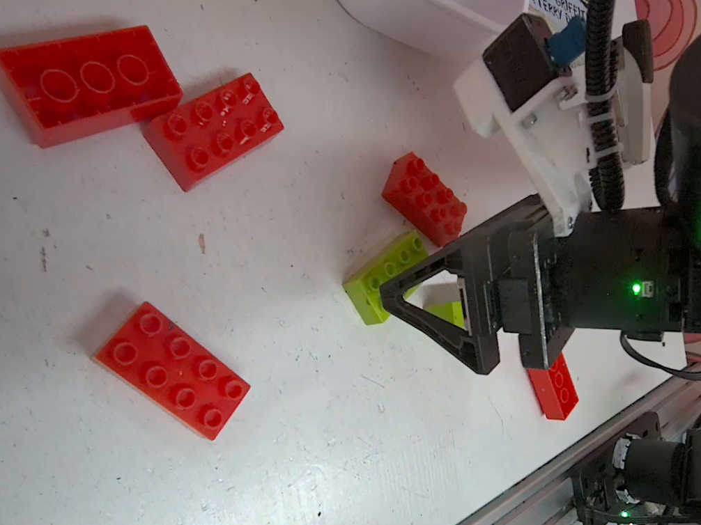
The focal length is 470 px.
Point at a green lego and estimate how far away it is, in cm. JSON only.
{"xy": [405, 248], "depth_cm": 32.4}
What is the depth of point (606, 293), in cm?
22.1
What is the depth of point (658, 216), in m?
0.213
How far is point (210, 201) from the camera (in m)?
0.258
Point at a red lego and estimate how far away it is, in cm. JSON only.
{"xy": [83, 85], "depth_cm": 20.5}
